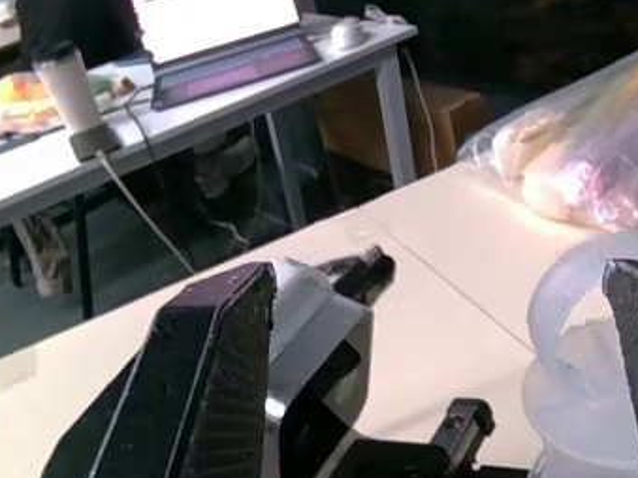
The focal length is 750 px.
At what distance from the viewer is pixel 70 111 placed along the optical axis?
4.605 ft

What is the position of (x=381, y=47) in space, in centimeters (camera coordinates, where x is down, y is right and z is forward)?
(-39.4, 13.0, 154.3)

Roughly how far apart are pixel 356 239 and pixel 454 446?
49.6 cm

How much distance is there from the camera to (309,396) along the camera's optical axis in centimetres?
17.3

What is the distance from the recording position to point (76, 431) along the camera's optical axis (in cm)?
6.9

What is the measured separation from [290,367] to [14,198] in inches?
46.95

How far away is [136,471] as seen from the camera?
6.2cm

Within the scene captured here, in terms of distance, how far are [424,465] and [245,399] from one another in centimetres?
11.8

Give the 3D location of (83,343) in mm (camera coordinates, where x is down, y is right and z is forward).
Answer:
(93, -208, 670)

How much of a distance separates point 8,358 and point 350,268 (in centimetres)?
55.6

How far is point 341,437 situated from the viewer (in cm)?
19.9

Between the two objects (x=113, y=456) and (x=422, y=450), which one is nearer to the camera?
(x=113, y=456)

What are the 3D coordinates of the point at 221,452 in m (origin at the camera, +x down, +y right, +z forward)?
(0.021, -0.009, 0.073)

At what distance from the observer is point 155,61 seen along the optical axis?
166.8 cm

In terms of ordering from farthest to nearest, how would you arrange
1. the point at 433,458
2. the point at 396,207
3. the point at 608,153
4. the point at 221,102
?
the point at 221,102 → the point at 396,207 → the point at 608,153 → the point at 433,458

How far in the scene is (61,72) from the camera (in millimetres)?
1376

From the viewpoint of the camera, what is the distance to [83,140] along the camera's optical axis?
4.512ft

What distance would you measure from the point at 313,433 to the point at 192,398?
11.8 cm

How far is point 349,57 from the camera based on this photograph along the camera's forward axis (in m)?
1.52

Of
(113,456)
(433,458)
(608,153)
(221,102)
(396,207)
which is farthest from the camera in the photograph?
(221,102)

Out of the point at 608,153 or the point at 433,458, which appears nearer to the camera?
the point at 433,458

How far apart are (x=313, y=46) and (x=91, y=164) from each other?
561mm
